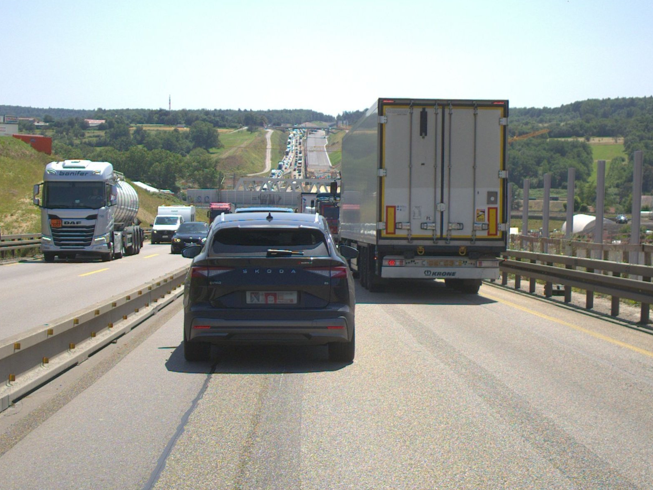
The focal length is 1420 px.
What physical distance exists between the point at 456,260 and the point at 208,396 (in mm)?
16197

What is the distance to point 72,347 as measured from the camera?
14.3 meters

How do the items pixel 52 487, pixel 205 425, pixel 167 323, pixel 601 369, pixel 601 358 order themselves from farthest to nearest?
pixel 167 323 > pixel 601 358 > pixel 601 369 > pixel 205 425 > pixel 52 487

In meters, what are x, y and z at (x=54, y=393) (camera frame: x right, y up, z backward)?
(-2.42, -1.31, -12.56)

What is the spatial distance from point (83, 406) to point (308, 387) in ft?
7.87

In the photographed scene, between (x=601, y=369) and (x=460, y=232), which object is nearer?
(x=601, y=369)

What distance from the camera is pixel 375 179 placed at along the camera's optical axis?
33.1 meters

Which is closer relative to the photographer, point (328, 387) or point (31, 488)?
point (31, 488)

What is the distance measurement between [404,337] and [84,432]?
9.10 m

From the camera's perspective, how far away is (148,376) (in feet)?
45.5

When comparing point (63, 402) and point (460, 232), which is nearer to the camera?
point (63, 402)

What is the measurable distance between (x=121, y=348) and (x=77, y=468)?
8.20m

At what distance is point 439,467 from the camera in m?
8.92

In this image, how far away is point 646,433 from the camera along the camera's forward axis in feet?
34.5

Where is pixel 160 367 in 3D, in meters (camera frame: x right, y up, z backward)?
(-1.73, -1.27, -14.78)

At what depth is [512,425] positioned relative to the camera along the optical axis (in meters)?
10.8

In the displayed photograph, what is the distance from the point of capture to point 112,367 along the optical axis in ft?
48.5

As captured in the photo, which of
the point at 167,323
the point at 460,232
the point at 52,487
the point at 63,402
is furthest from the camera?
the point at 460,232

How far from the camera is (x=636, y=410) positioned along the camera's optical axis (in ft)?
39.0

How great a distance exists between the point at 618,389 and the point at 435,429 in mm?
3394

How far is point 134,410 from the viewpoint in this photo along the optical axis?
11394 millimetres

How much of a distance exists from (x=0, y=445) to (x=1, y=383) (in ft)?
5.12

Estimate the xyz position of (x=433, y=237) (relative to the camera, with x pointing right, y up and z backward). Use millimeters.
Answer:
(2092, 134, -27816)
